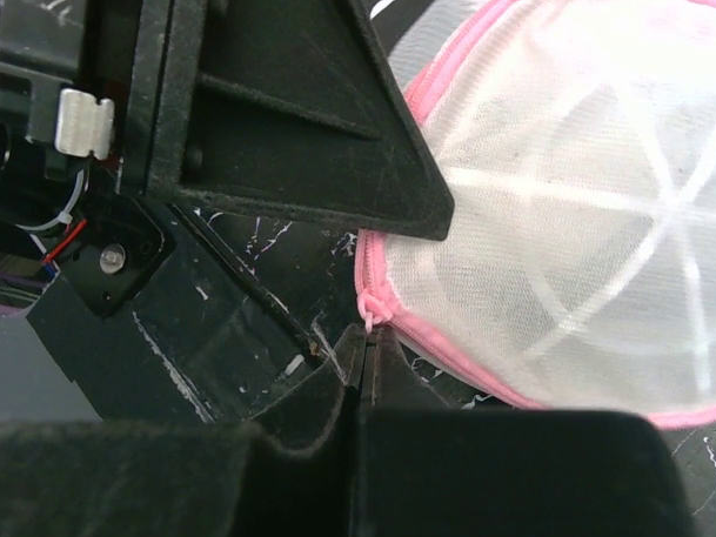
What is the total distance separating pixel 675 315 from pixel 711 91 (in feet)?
0.209

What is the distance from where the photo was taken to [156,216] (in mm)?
338

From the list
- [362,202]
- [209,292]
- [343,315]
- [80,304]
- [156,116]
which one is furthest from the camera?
[80,304]

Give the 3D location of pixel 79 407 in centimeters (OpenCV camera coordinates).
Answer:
(-17.3, 8.7, 32.7)

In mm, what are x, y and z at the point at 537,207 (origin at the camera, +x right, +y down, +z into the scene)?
(50, -17, 139)

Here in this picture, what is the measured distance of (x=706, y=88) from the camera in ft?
0.439

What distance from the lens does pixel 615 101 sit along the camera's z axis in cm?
13.4

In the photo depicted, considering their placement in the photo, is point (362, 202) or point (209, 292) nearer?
point (362, 202)

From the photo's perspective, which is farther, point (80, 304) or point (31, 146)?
point (80, 304)

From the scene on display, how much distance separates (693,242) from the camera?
13.7 centimetres

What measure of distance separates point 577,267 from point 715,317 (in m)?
0.046

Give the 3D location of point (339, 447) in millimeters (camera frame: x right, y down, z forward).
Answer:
(-3, 26, 75)

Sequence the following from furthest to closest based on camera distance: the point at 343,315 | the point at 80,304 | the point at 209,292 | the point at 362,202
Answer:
the point at 80,304, the point at 209,292, the point at 343,315, the point at 362,202

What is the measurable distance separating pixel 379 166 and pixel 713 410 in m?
0.130

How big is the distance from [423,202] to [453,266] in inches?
0.80

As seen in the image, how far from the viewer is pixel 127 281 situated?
33.0 cm

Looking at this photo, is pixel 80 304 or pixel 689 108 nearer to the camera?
pixel 689 108

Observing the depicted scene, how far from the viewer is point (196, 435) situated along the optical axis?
33 mm

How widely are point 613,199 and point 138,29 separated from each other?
120 millimetres

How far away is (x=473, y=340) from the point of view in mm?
145

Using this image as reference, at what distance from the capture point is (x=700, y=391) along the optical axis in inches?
5.87

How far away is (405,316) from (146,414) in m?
0.227

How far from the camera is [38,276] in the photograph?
0.366m
